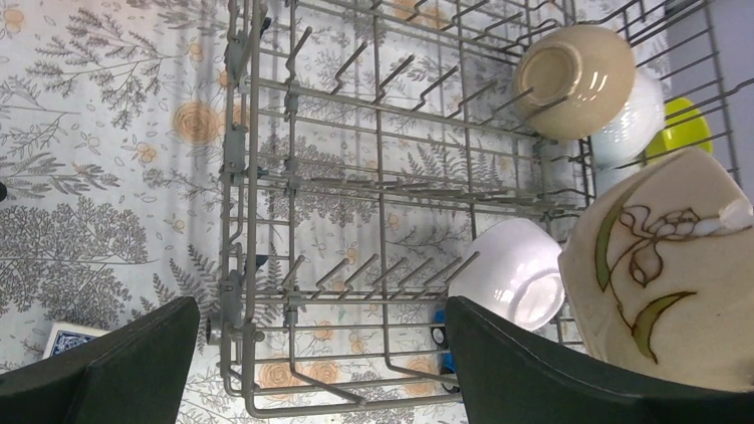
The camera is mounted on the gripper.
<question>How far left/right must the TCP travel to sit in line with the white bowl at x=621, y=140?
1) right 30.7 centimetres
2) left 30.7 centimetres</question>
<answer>1</answer>
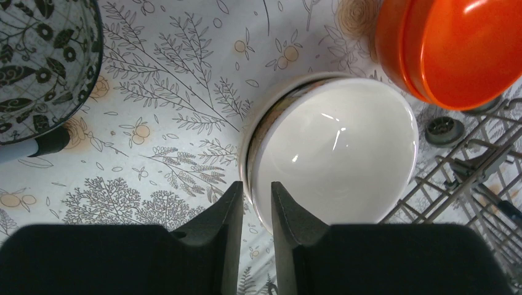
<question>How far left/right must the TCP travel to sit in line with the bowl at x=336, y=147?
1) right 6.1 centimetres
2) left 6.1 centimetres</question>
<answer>1</answer>
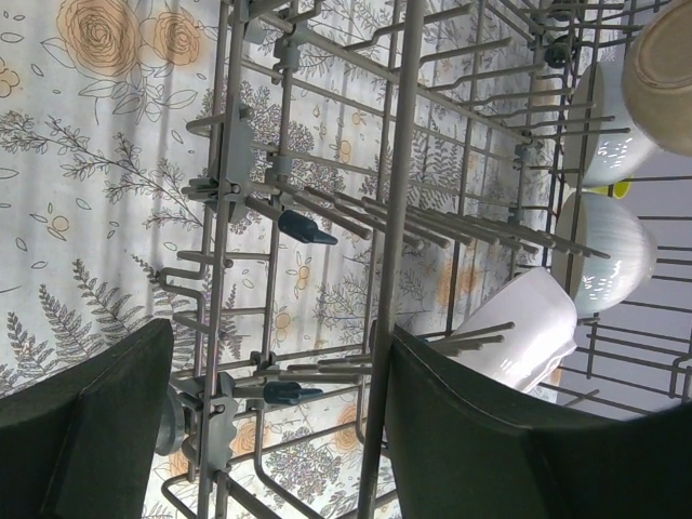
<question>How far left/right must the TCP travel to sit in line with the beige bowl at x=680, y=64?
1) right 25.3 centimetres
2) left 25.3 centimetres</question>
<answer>1</answer>
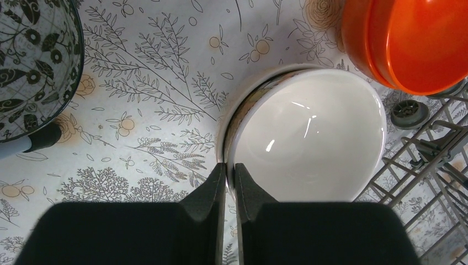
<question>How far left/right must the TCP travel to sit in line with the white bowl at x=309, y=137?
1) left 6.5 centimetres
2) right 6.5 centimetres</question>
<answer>2</answer>
